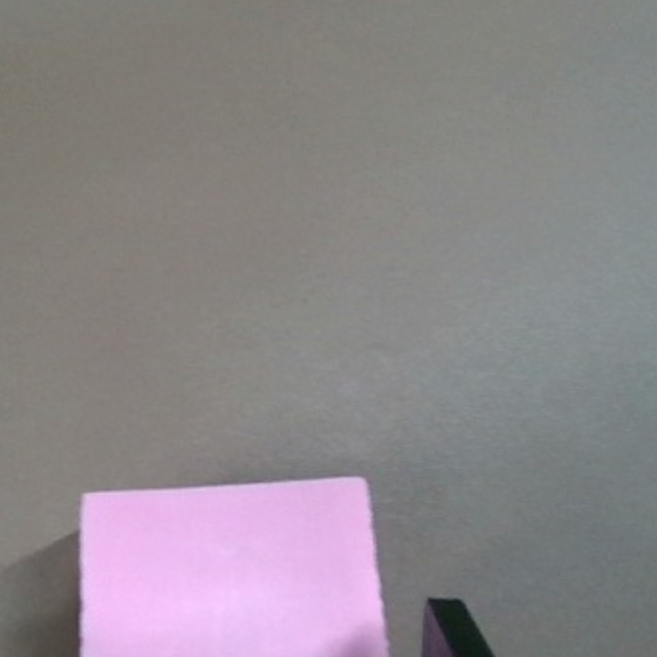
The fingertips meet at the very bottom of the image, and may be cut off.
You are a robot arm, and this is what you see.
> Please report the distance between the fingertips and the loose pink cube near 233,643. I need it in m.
0.015 m from the fingertips.
